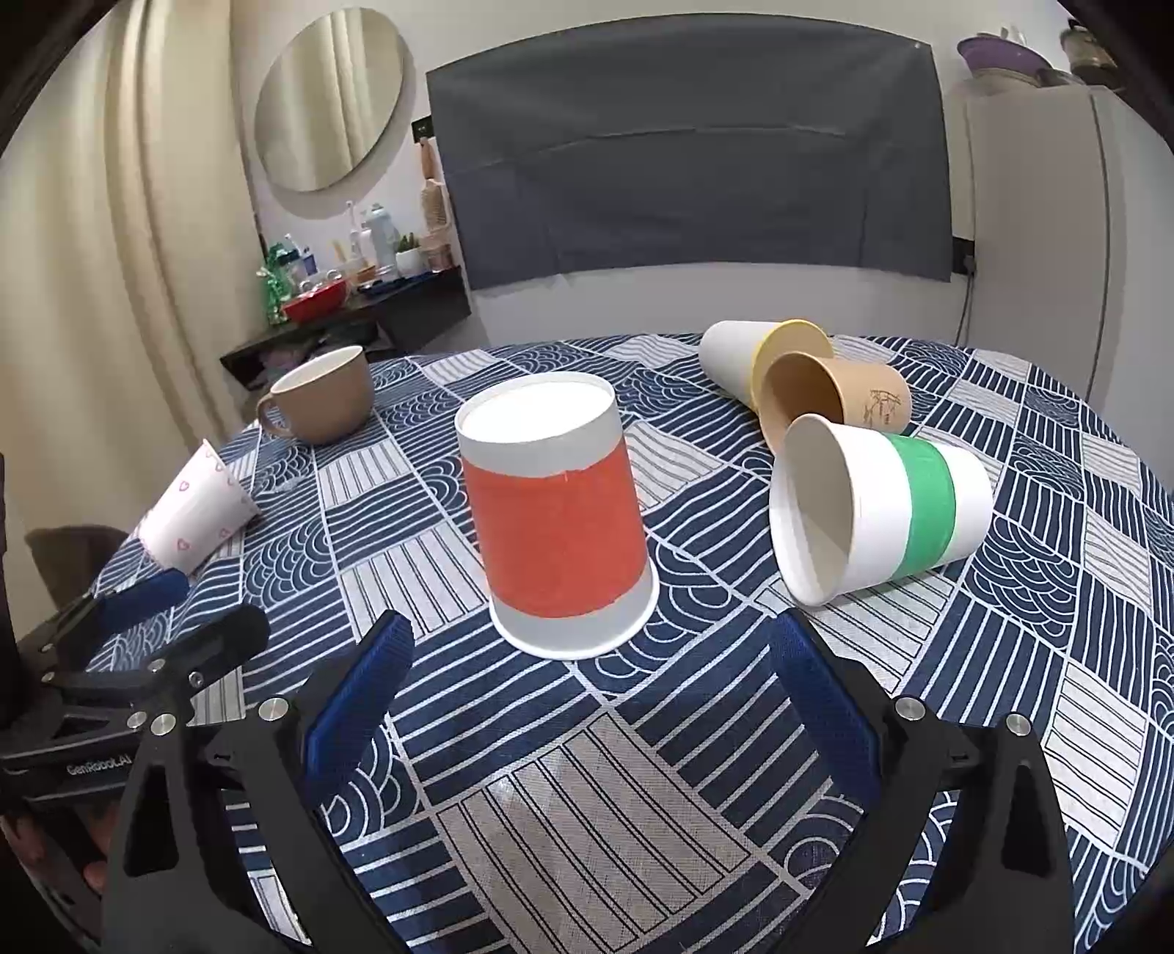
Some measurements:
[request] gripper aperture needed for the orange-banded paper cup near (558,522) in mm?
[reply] Looks like 57 millimetres.
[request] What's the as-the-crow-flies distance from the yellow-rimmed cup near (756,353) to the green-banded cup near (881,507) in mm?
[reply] Around 151 millimetres, point to point.
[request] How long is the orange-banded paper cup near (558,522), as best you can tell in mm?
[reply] around 109 millimetres
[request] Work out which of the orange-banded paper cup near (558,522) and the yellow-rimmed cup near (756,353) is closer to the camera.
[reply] The orange-banded paper cup is closest.
